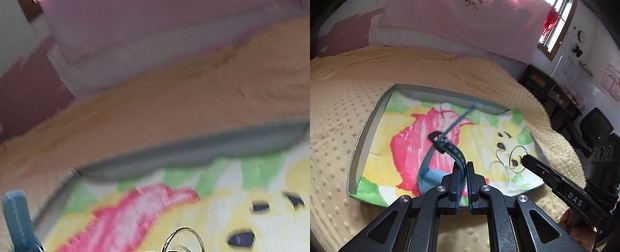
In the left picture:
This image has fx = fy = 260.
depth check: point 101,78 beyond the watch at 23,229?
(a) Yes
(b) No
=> (a) Yes
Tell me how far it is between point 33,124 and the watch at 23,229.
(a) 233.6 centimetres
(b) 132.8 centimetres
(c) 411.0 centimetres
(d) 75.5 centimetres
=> (b) 132.8 centimetres
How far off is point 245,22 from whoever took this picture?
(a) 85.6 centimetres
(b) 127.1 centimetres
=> (a) 85.6 centimetres
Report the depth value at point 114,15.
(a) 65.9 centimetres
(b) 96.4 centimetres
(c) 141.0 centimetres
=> (b) 96.4 centimetres
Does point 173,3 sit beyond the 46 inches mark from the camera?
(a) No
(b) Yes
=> (a) No
